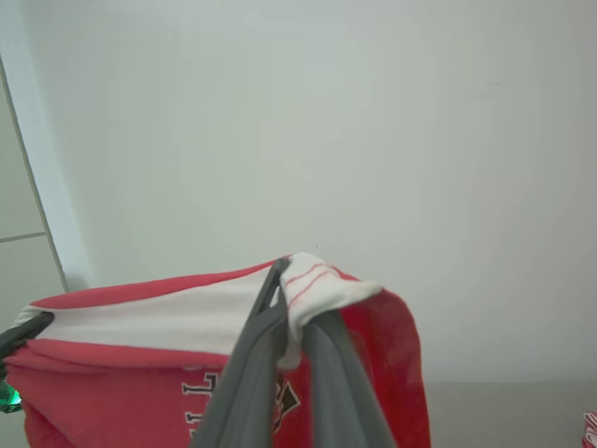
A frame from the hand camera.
The point at x=276, y=126 is at a depth of 60.5 cm.
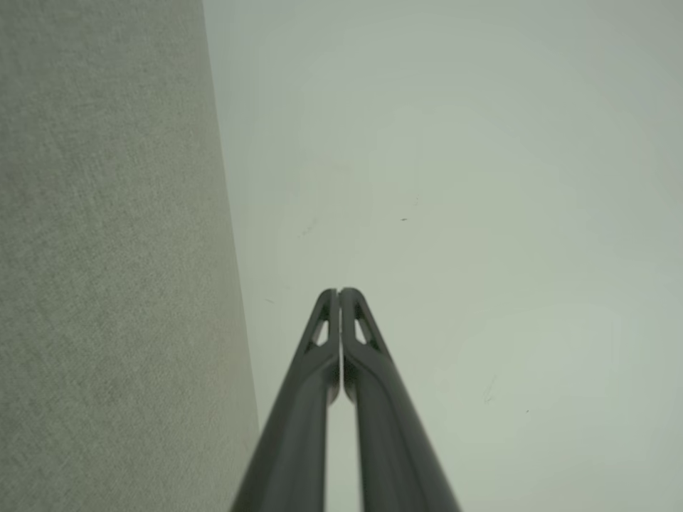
The point at x=107, y=58 is at a depth of 15.5 cm.
